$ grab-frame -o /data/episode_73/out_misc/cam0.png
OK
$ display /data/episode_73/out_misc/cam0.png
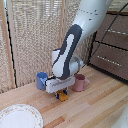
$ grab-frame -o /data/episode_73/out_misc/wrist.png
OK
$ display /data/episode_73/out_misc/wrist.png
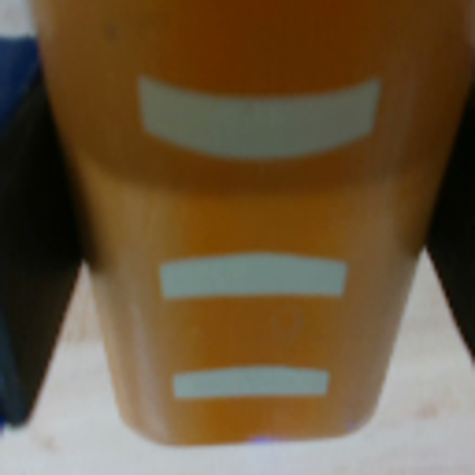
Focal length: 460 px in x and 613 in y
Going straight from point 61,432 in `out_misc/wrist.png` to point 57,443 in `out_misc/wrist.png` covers 0.4 centimetres.
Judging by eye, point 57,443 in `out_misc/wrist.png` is 13.1 centimetres from the camera.
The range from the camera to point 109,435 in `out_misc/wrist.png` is 13.0 centimetres.
